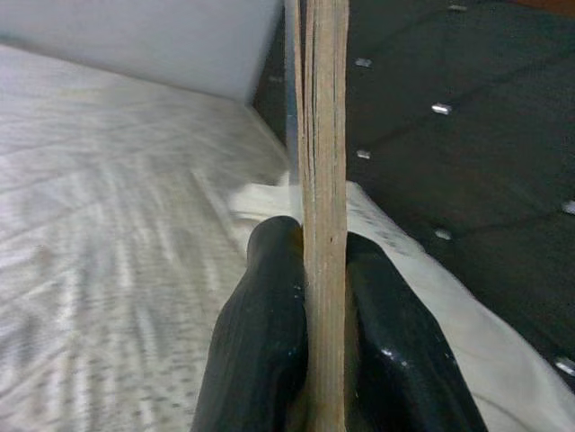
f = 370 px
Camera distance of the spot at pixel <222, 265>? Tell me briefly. 65.0 cm from the camera.
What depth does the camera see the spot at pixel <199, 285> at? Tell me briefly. Maybe 59.0 cm.
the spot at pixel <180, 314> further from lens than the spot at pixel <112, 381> Yes
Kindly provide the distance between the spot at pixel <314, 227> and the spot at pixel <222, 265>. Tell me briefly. About 60.0 cm, straight-line.
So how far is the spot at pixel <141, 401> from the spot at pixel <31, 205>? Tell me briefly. It comes to 38.1 cm.
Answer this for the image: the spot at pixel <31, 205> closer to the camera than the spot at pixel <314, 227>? No
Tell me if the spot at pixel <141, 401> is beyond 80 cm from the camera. No
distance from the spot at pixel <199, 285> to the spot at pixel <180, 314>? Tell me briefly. About 6.7 cm, straight-line.
